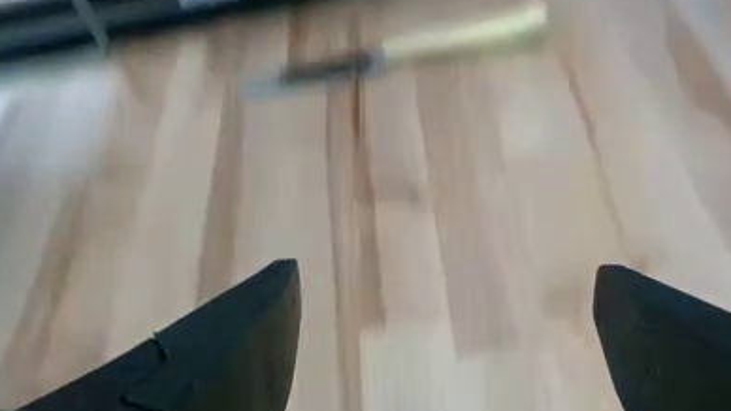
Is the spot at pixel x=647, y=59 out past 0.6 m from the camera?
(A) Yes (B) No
B
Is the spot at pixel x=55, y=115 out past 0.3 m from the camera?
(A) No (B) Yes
B
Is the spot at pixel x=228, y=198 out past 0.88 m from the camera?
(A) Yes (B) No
B
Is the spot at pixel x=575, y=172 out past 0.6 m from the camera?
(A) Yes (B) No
B
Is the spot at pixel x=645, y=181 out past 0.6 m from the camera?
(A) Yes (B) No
B
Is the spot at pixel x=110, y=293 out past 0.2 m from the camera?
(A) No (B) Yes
B
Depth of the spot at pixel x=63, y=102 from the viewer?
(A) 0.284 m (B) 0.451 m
B
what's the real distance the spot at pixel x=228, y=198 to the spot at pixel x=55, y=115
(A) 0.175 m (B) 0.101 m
A
